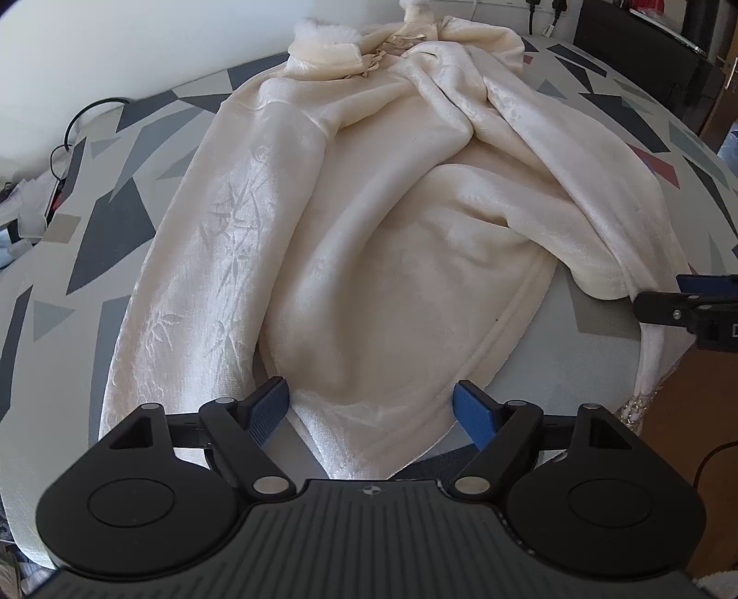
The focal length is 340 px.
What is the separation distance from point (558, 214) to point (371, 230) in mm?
121

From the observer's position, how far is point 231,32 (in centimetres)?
37.1

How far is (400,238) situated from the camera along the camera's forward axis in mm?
209

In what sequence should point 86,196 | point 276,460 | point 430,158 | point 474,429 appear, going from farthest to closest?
point 86,196, point 430,158, point 276,460, point 474,429

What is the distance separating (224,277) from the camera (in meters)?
0.181

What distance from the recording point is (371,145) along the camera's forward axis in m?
0.254

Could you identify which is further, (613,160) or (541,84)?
(541,84)

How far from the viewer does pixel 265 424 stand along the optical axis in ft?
0.384

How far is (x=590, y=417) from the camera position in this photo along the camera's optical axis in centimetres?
8.0

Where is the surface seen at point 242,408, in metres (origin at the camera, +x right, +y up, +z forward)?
(-0.043, -0.035, 0.106)

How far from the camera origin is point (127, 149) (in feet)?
1.066

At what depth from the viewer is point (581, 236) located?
0.594ft

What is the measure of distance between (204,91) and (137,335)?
0.383 metres

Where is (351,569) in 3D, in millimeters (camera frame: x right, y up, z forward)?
(-3, -40, 40)

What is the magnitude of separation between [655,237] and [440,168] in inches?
6.41

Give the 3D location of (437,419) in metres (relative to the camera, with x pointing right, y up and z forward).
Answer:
(0.032, -0.055, 0.156)

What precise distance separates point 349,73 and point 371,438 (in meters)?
0.336

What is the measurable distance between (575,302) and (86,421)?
0.330 metres

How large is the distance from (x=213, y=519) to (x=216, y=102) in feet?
1.477

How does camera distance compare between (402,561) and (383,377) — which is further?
(383,377)

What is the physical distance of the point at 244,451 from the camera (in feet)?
0.237

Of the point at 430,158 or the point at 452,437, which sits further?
the point at 430,158

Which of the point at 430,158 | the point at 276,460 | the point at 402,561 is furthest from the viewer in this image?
the point at 430,158
